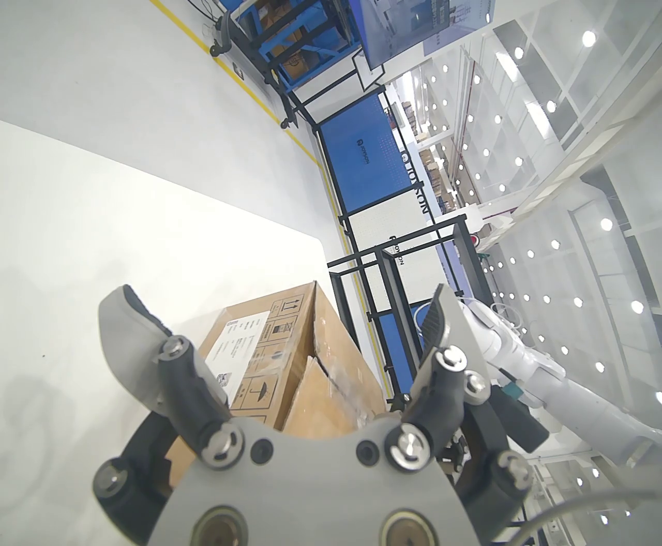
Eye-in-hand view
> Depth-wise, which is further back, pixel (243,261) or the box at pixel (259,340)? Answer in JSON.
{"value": "pixel (243,261)"}
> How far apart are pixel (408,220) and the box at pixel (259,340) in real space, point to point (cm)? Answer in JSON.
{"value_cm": 303.6}
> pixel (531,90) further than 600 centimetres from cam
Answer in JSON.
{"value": false}
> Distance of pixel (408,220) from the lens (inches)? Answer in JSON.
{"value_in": 117.0}
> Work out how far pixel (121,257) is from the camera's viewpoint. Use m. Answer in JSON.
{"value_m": 0.268}
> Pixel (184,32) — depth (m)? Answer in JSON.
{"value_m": 1.511}
